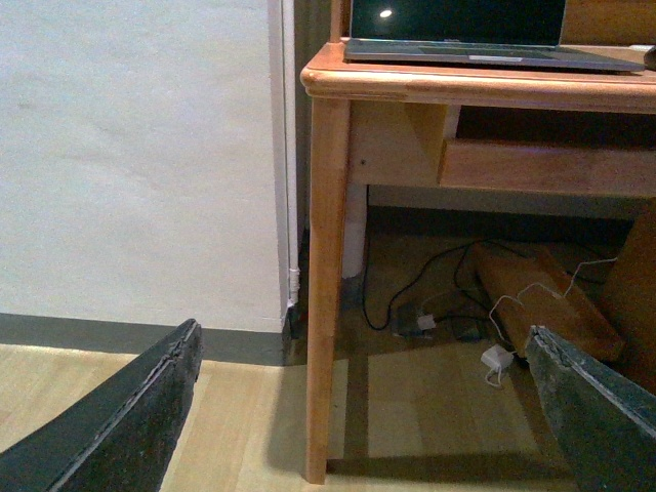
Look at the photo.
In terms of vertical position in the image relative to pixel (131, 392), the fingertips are further up.
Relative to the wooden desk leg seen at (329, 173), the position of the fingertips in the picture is lower.
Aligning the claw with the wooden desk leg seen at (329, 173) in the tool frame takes 1 cm left and 8 cm down.
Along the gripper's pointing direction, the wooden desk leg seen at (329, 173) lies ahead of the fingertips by 35 cm.
